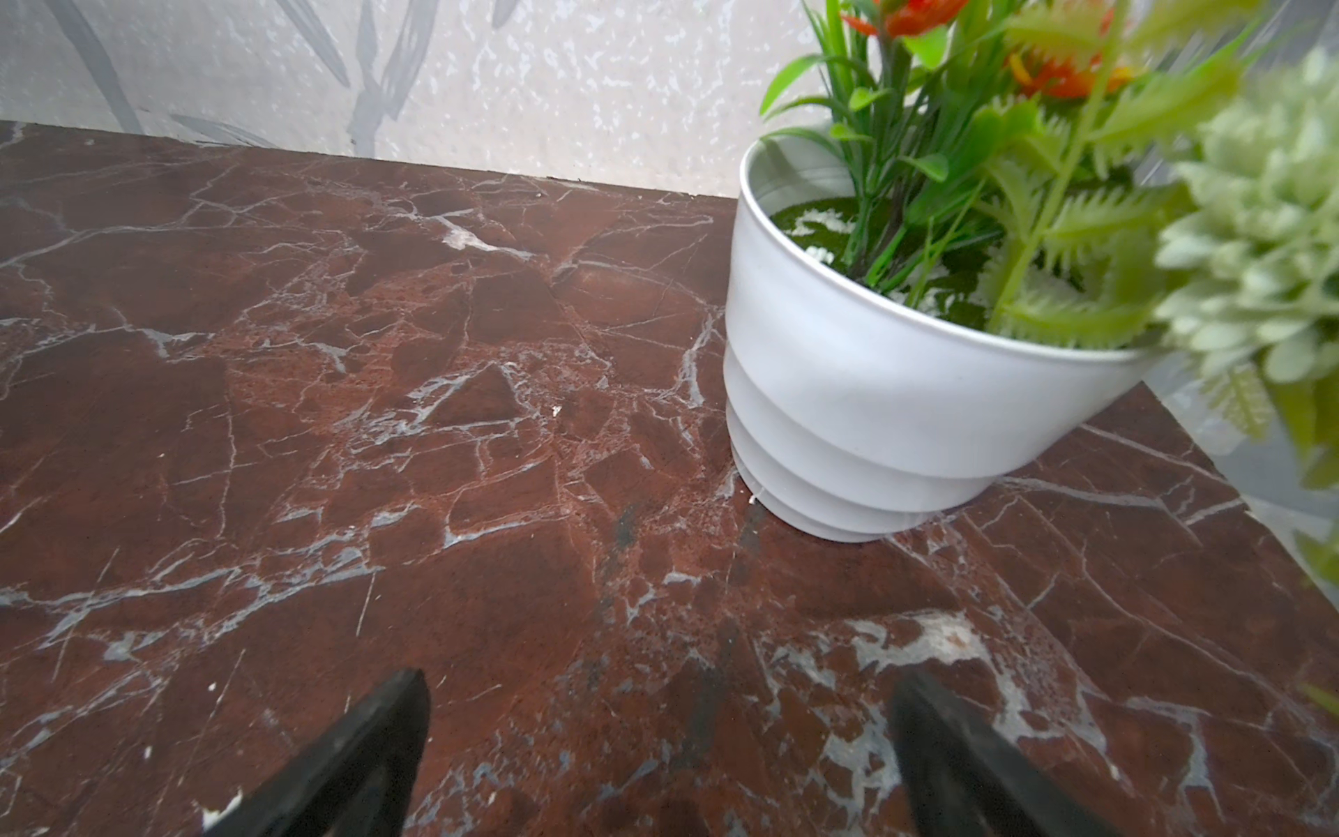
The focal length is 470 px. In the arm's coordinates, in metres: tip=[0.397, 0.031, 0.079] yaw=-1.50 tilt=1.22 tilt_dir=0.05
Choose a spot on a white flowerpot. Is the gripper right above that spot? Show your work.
White flowerpot: at (886, 408)
Spot straight below the gripper: (631, 763)
Error right in the image ≈ 0.061 m
Error up in the image ≈ 0.059 m
Image right, in the arm's axes = (cos(yaw), sin(yaw)) = (cos(-1.50), sin(-1.50)) = (0.071, -0.997)
Image up, in the arm's axes = (-sin(yaw), cos(yaw)) = (0.997, 0.071)
Move = error right × image right + error up × image up = 0.061 × (0.071, -0.997) + 0.059 × (0.997, 0.071) = (0.063, -0.057) m
New position = tip + move = (0.397, 0.031) + (0.063, -0.057) = (0.460, -0.026) m
Distance to move = √(0.063² + (-0.057)²) = 0.085 m
Lined up (within 0.02 m)? 0.085 ≥ 0.02, so no
